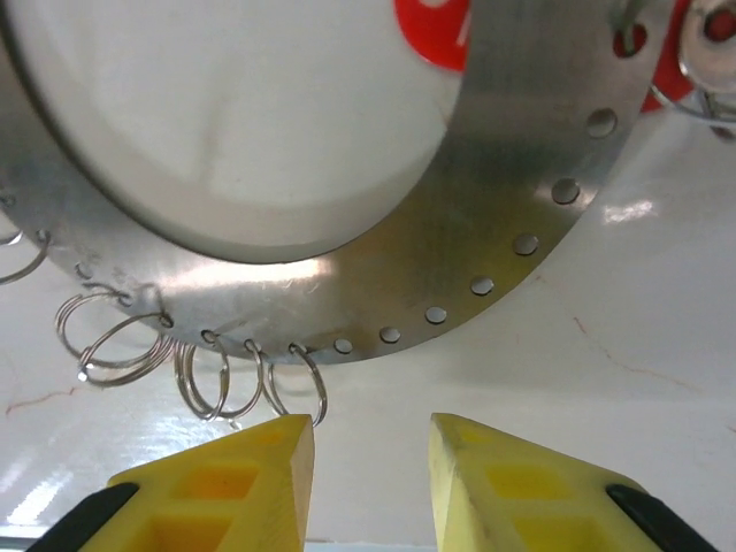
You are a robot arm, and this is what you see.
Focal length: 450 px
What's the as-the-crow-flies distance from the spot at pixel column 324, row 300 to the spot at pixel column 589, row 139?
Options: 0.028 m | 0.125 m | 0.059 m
0.059 m

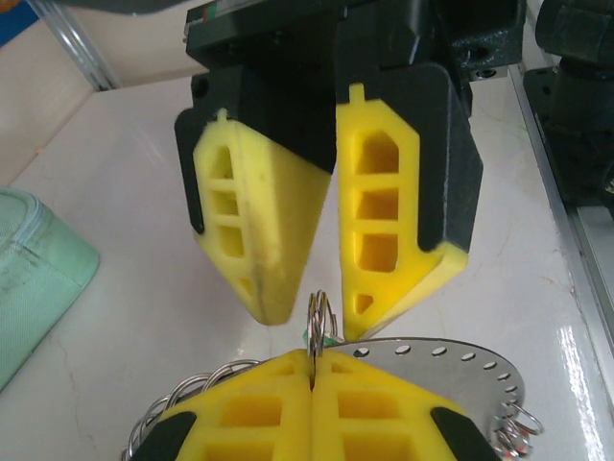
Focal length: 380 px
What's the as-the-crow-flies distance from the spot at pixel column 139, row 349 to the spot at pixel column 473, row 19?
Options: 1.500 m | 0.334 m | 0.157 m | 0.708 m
0.334 m

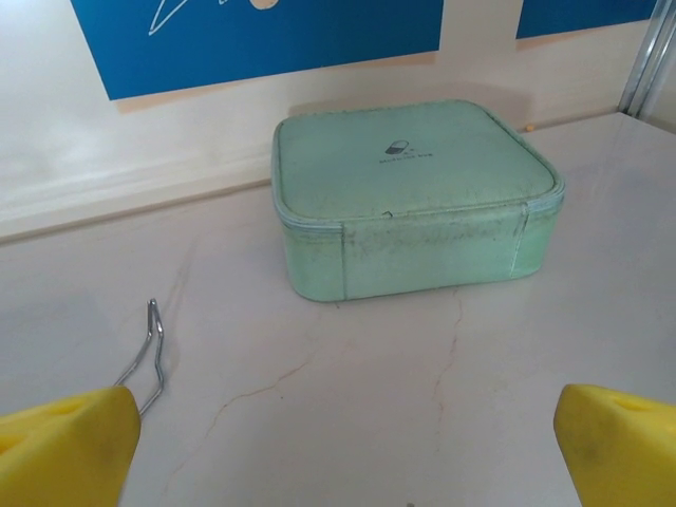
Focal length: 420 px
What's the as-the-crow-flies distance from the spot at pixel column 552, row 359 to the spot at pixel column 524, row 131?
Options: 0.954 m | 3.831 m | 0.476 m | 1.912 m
0.476 m

